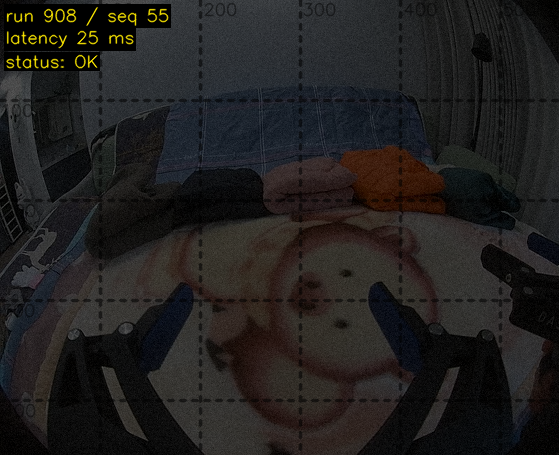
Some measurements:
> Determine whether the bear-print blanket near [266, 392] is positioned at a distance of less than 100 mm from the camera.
no
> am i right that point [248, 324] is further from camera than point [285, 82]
no
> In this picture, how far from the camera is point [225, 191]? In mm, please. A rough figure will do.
455
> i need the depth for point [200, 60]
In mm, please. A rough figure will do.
1010
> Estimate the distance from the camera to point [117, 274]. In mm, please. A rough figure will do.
353
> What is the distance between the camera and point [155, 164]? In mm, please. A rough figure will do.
1024
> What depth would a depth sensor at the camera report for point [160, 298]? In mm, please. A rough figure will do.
290
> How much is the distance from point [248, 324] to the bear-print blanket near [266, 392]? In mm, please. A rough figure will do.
96
